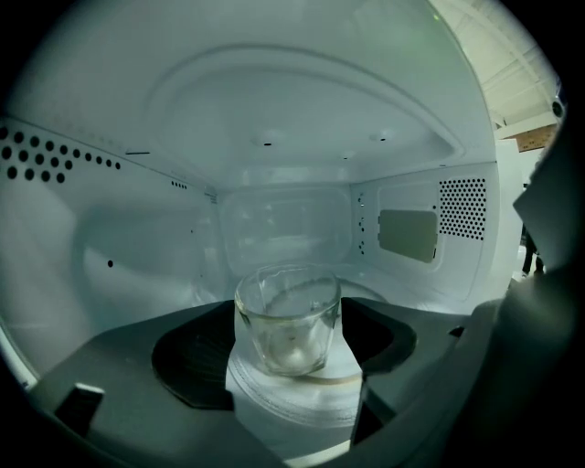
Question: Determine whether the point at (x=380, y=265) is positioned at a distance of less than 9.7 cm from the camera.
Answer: No

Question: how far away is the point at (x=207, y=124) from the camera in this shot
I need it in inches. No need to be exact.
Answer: 3

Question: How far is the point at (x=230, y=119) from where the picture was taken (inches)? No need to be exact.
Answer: 3

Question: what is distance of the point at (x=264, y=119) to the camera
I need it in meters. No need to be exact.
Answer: 0.08

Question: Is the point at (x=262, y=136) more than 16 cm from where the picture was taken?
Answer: No

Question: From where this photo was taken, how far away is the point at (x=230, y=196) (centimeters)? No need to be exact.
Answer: 23

